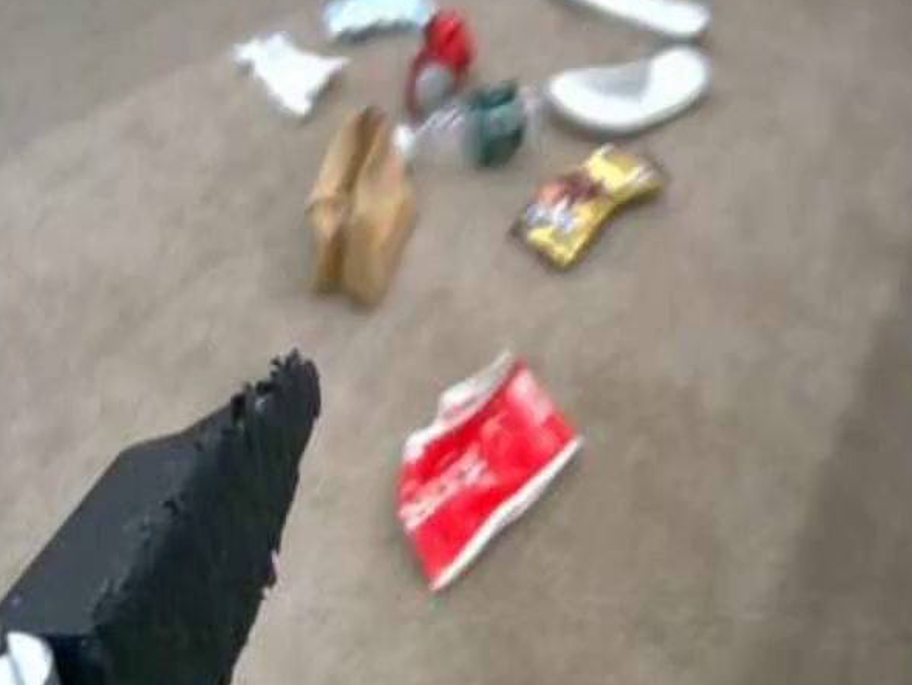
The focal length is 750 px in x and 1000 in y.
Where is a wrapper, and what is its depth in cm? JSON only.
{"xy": [484, 466], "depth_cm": 59.9}
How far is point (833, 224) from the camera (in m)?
0.936
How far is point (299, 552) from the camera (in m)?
0.551
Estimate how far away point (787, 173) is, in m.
0.983
